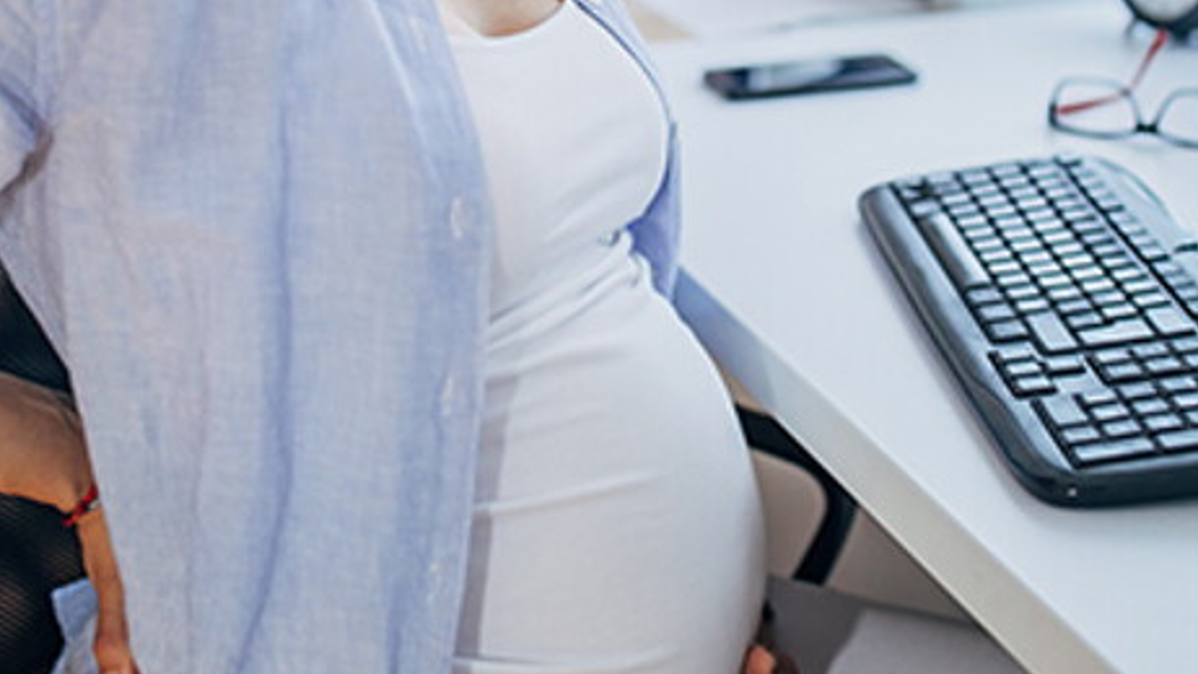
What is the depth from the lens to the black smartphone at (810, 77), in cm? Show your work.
Edge pixels: (706, 86), (908, 68)
Real span across the line of sight ≈ 16.5 cm
Span in the image = √((908 − 706)² + (86 − 68)²) = 203 px
Focal length ≈ 1980 px
Depth = focal length × real span / span in the image = 1980 × 16.5 / 203 = 160.9 cm
